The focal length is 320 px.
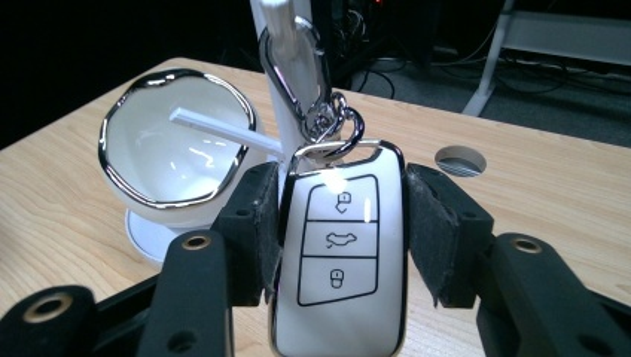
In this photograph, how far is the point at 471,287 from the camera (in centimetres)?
7.6

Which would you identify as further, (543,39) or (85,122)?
(543,39)

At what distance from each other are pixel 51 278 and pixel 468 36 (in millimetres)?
2081

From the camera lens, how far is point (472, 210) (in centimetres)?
7.5

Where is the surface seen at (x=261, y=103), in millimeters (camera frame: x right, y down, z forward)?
(-77, -107, 464)

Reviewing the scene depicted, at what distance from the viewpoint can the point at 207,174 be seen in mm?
314

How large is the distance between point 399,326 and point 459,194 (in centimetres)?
3.7

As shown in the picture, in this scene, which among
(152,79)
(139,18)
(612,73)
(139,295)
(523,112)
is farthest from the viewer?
(612,73)

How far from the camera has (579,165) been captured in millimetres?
313

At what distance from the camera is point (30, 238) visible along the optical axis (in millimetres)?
324

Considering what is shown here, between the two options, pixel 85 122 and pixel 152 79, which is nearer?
pixel 152 79

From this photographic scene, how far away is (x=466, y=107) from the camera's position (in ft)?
4.908

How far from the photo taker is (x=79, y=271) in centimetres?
28.7

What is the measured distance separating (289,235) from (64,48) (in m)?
1.253

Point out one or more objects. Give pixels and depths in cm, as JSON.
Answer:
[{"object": "key fob", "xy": [341, 261], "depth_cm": 8.8}]

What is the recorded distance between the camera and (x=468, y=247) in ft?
0.239

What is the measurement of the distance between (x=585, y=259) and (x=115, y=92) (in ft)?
2.123

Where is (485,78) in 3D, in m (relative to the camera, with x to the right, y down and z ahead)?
(0.788, -0.462, 1.482)
